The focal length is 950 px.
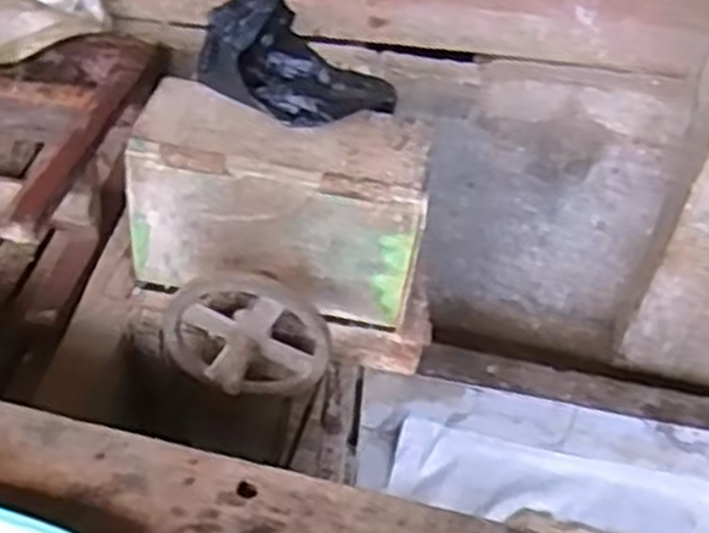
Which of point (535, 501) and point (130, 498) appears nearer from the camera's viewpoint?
point (130, 498)

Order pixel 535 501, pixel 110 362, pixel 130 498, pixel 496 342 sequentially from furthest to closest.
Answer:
pixel 496 342, pixel 535 501, pixel 110 362, pixel 130 498

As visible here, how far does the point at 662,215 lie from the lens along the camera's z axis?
1954 millimetres

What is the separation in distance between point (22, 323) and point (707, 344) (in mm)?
1378

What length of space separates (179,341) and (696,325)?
123.4 centimetres

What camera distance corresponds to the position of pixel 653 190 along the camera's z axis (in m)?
1.927

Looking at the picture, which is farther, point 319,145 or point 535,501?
point 535,501

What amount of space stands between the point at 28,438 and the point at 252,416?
1.501 feet

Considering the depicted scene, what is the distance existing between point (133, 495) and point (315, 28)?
123.6 centimetres

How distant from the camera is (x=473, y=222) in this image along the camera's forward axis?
203.9 centimetres

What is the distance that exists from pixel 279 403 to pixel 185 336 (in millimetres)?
171

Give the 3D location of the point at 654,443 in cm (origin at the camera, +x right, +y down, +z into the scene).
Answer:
(54.9, 32.3, 177.8)

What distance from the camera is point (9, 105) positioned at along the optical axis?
5.762ft

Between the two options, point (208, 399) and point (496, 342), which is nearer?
point (208, 399)

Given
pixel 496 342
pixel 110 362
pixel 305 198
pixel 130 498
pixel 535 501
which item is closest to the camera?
pixel 130 498

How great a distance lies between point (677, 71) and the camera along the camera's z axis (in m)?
1.837

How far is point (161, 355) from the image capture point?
124.6 cm

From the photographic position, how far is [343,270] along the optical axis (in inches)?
45.52

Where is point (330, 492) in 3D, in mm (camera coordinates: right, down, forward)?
(-22, 195, 829)

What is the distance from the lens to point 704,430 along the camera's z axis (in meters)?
1.738

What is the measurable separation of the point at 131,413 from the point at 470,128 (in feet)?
3.075

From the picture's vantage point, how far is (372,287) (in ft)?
3.825

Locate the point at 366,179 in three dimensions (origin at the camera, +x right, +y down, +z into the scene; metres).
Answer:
(0.013, -0.097, 1.059)
